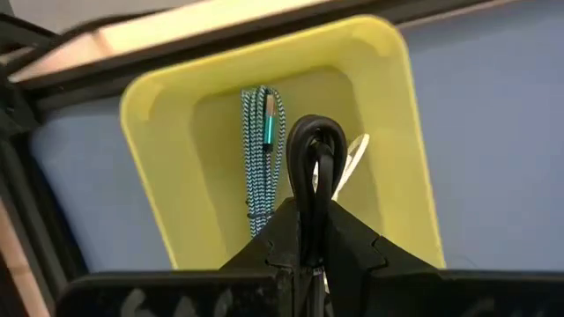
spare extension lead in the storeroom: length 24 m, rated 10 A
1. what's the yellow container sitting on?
It's sitting on a flat blue-grey surface.
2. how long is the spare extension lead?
The spare extension lead is 24 m long.
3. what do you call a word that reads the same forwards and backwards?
A palindrome
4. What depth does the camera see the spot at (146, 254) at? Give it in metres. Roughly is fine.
0.21
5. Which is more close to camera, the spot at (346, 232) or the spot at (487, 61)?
spot at (346, 232)
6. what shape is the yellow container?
It's a rectangle with rounded corners.
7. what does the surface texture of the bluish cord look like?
Braided, with light and dark flecks
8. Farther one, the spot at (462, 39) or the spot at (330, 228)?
spot at (462, 39)
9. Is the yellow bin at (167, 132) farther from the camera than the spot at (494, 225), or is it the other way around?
spot at (494, 225)
